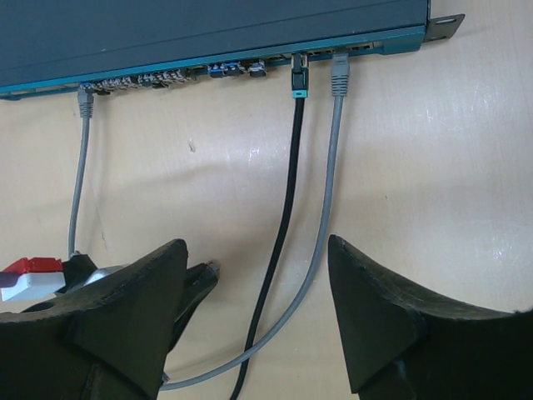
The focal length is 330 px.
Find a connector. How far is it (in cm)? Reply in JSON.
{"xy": [339, 62], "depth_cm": 23.9}
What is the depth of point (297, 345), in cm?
30.8
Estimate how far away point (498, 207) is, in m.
0.236
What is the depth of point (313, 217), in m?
0.284
